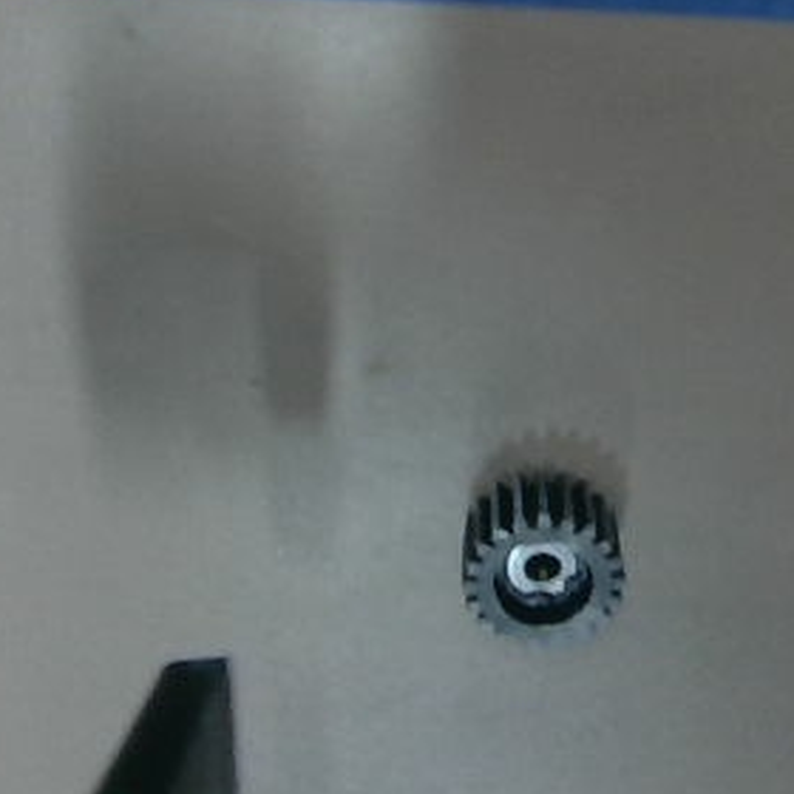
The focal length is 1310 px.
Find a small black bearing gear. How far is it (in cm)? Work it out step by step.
Pixel: (540, 551)
Opposite edges: (544, 472), (544, 639)
Size in pixels = 639 - 472 = 167 px
Real size ≈ 2.2 cm
Distance = focal length × real size / size in pixels = 1310 × 2.2 / 167 = 17.3 cm
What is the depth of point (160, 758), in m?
0.12
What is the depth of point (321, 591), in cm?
18.6
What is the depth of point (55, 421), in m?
0.18
